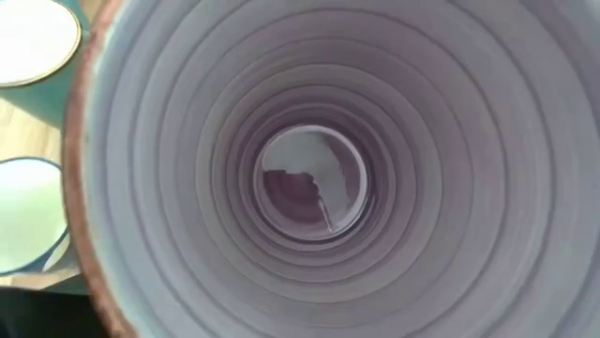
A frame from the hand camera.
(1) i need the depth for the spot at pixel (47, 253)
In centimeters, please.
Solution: 21.0
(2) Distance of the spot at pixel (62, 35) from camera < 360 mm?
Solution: yes
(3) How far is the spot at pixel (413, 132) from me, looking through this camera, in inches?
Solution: 4.4
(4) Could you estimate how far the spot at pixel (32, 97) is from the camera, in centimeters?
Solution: 24.8
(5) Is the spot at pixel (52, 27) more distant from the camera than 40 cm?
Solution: no
